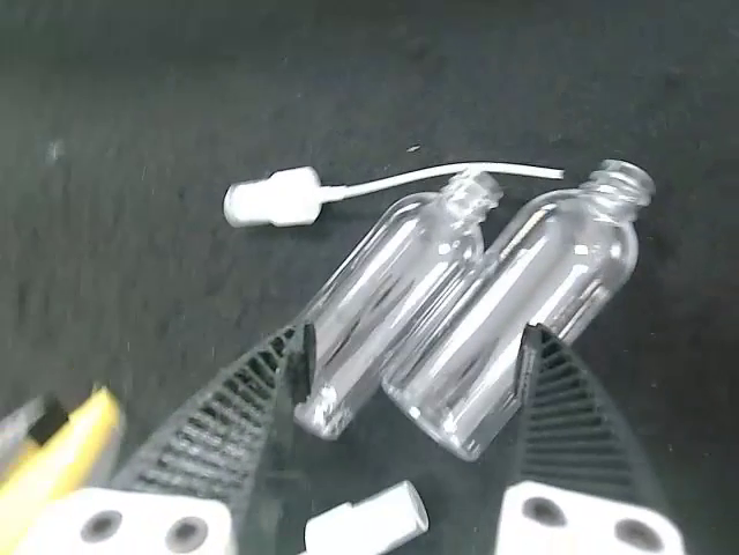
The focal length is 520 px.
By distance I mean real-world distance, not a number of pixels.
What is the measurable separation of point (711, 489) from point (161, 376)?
226 millimetres

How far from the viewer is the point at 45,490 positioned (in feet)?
0.488

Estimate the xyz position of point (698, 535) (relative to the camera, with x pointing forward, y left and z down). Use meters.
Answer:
(0.167, -0.107, 0.084)

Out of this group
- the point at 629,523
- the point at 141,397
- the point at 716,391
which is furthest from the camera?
the point at 141,397

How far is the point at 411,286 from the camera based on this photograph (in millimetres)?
192

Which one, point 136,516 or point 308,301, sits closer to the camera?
point 136,516

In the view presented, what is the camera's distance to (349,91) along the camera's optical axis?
0.859 feet

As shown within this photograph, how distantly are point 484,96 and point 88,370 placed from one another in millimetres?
234

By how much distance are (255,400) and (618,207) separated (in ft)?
0.467

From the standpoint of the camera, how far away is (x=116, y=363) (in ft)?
0.860

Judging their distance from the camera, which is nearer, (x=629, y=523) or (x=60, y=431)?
(x=629, y=523)

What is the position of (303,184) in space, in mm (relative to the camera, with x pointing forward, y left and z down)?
(244, 28, -40)

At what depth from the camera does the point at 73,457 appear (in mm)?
156

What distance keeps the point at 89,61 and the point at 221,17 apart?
0.323ft

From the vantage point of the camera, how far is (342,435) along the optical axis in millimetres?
215

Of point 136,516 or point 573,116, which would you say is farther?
point 573,116

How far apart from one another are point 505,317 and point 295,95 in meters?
0.165

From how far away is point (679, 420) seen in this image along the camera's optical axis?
0.584 feet

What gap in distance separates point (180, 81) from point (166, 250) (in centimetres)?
10.3

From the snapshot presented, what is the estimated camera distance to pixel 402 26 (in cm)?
26.3

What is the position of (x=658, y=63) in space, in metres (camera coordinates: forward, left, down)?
(0.216, -0.121, -0.085)

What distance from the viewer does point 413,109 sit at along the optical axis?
0.810 feet

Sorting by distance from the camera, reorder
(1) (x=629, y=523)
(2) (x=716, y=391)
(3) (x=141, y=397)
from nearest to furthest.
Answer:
(1) (x=629, y=523), (2) (x=716, y=391), (3) (x=141, y=397)
